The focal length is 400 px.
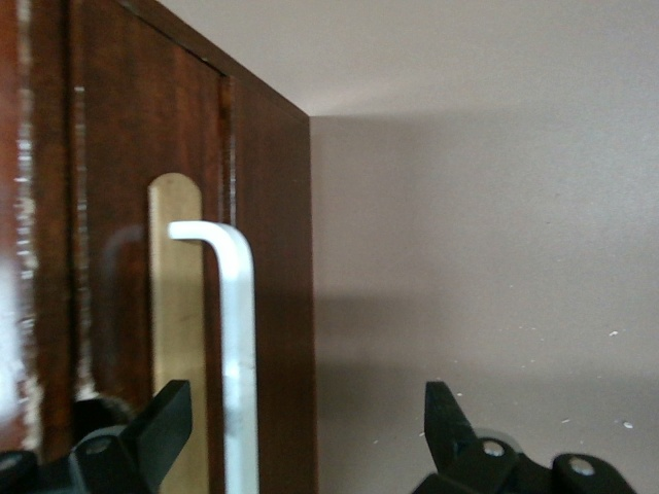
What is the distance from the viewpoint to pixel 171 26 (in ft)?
0.550

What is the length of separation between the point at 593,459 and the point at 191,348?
14.5cm

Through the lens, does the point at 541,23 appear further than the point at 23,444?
Yes

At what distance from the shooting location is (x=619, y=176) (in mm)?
239

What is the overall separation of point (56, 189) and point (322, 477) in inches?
11.13

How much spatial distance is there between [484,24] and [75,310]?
287 mm

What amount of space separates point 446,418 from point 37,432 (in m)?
0.123

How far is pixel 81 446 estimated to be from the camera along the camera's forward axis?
109 mm

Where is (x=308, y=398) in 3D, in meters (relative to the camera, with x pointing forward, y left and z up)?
(0.297, 0.018, -0.110)

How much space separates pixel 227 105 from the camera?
20.2 centimetres

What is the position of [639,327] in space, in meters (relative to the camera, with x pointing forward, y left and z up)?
(0.236, -0.183, -0.046)

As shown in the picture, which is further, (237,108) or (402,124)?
(402,124)

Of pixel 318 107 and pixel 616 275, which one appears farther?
pixel 318 107

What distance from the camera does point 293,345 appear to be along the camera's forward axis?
275 millimetres

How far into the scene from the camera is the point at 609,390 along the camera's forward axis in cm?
24.2

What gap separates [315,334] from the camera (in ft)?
1.023

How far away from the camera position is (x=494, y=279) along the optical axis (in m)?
0.265

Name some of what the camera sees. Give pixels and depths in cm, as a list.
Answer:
- handle (236,339): 15.1 cm
- drawer (124,258): 14.3 cm
